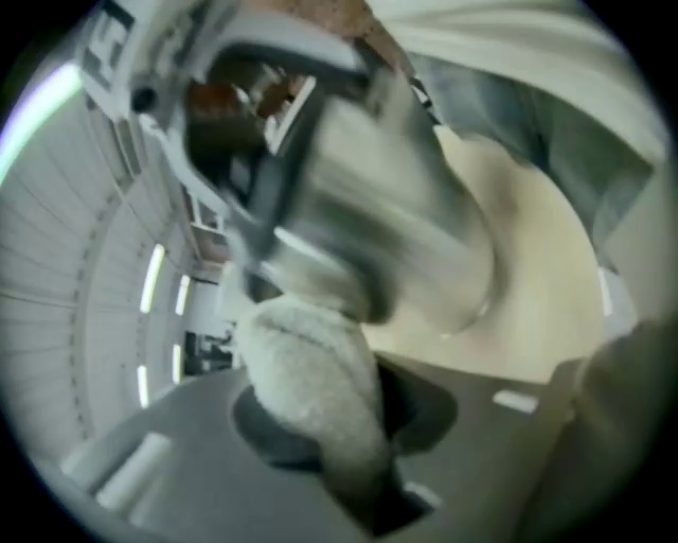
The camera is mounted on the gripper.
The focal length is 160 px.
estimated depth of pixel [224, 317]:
16.0 inches.
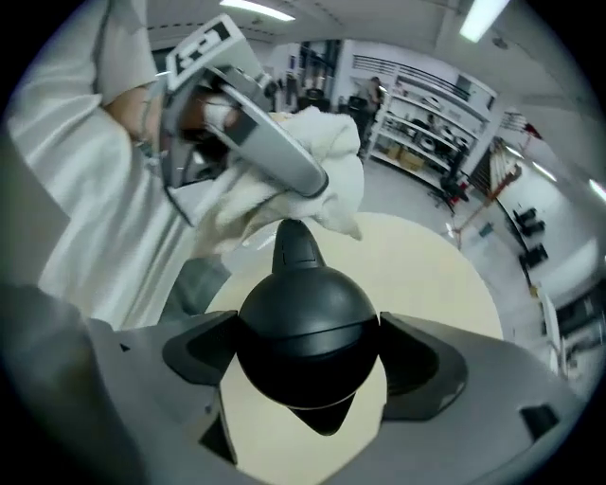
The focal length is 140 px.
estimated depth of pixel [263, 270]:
8.6 inches.
